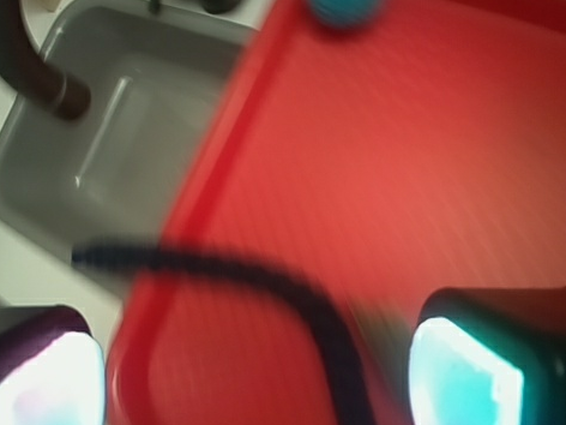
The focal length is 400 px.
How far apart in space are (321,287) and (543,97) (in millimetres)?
139

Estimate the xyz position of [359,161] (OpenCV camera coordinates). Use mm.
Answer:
(38, -25, 201)

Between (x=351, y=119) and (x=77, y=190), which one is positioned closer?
(x=351, y=119)

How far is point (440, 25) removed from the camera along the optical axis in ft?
0.665

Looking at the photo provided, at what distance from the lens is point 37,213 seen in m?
0.289

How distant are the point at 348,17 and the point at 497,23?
0.244ft

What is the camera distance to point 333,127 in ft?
0.677

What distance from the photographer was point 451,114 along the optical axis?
0.644 feet

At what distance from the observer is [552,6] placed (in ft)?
0.603

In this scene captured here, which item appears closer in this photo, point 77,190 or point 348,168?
point 348,168

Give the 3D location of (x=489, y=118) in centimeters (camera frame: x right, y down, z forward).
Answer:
(9.9, -4.5, 19.3)

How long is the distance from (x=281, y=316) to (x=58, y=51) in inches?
9.66

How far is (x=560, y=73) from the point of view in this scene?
18.9cm

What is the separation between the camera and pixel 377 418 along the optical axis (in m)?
0.188

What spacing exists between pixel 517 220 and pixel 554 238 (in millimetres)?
17

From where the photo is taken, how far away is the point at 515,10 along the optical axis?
19.2 centimetres

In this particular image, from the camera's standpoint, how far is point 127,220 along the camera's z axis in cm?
29.2

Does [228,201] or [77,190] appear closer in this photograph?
[228,201]

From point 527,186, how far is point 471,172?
0.025 m

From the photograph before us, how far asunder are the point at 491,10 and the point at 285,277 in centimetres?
17.0

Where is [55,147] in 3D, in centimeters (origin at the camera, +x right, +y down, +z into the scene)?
(-18.0, -5.1, 29.4)
